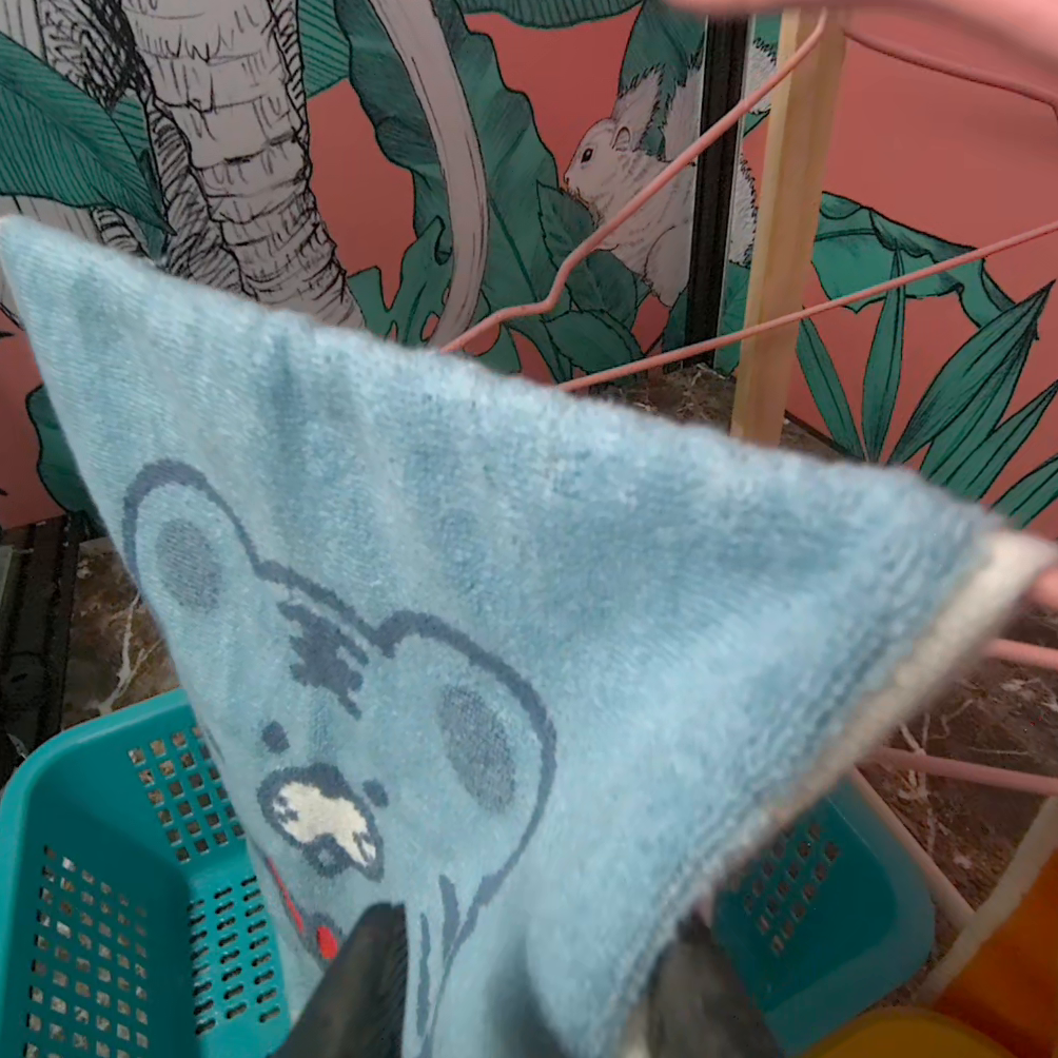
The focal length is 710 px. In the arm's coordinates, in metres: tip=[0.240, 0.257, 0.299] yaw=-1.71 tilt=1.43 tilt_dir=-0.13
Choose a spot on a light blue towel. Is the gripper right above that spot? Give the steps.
Light blue towel: at (549, 632)
Spot straight below the gripper: (520, 935)
Offset right in the image: about 0.004 m
Offset up in the image: about 0.023 m
Image right, in the arm's axes = (cos(yaw), sin(yaw)) = (cos(-1.71), sin(-1.71)) = (-0.139, -0.990)
Image up, in the arm's axes = (-sin(yaw), cos(yaw)) = (0.990, -0.139)
Move = offset right * image right + offset up * image up = 0.004 * (-0.139, -0.990) + 0.023 * (0.990, -0.139) = (0.022, -0.007) m
Goal = tip + move = (0.240, 0.257) + (0.022, -0.007) = (0.262, 0.250) m
Distance to move = sqrt(0.022^2 + (-0.007)^2) = 0.023 m
Lined up (within 0.02 m)? 0.023 >= 0.02, so no
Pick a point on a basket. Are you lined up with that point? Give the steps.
Basket: at (120, 1005)
Spot straight below the gripper: (520, 935)
Offset right in the image: about -0.191 m
Offset up in the image: about 0.099 m (measured in the arm's xy plane; from this camera angle, the point appears below the landing spot)
Image right, in the arm's axes = (cos(yaw), sin(yaw)) = (cos(-1.71), sin(-1.71)) = (-0.139, -0.990)
Image up, in the arm's axes = (-sin(yaw), cos(yaw)) = (0.990, -0.139)
Move = offset right * image right + offset up * image up = -0.191 * (-0.139, -0.990) + 0.099 * (0.990, -0.139) = (0.125, 0.175) m
Goal = tip + move = (0.240, 0.257) + (0.125, 0.175) = (0.365, 0.432) m
Distance to move = sqrt(0.125^2 + 0.175^2) = 0.215 m
Lined up (within 0.02 m)? 0.215 >= 0.02, so no
